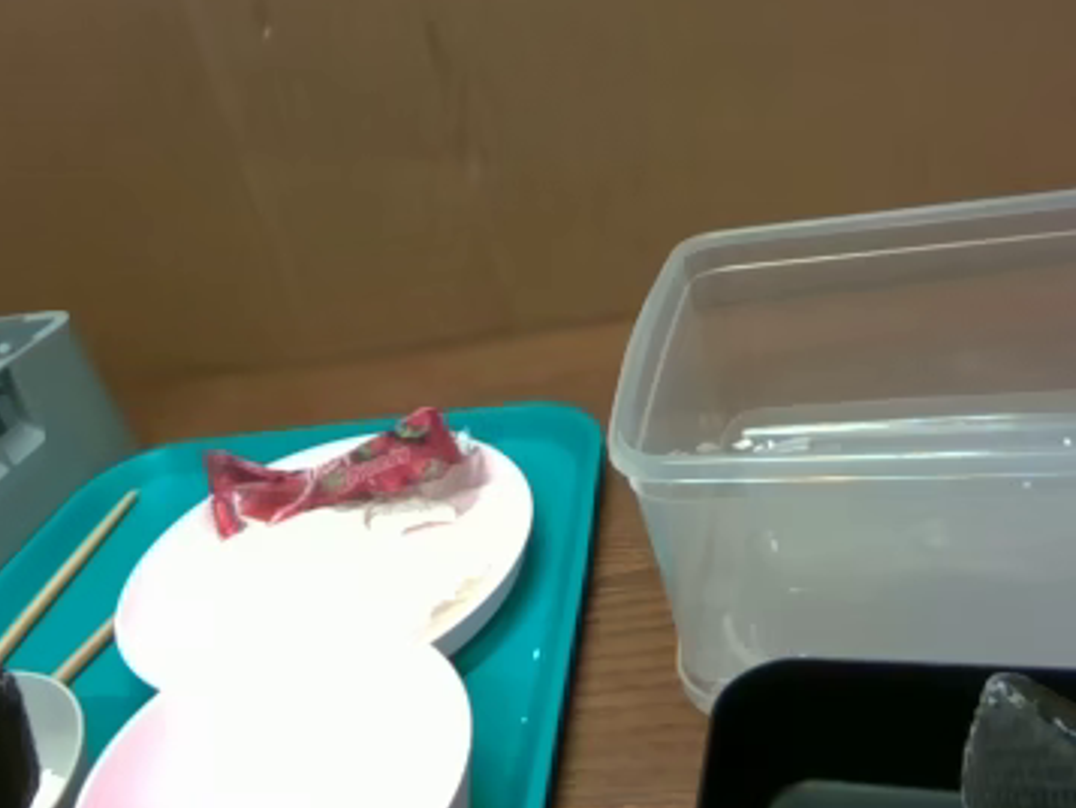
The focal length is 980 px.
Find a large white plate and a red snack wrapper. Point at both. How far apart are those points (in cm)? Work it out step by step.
Large white plate: pixel (293, 586), depth ≈ 43.8 cm
Red snack wrapper: pixel (257, 492), depth ≈ 47.1 cm
Gap in the image plane ≈ 4.5 cm
Depth gap = 47.1 - 43.8 = 3.3 cm
Distance = √(gap in the image plane² + depth gap²) = √(4.5² + 3.3²) = 5.6 cm
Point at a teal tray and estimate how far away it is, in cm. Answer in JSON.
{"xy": [513, 661], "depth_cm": 36.7}
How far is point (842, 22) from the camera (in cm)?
52.2
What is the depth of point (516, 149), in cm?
58.6
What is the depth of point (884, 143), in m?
0.548
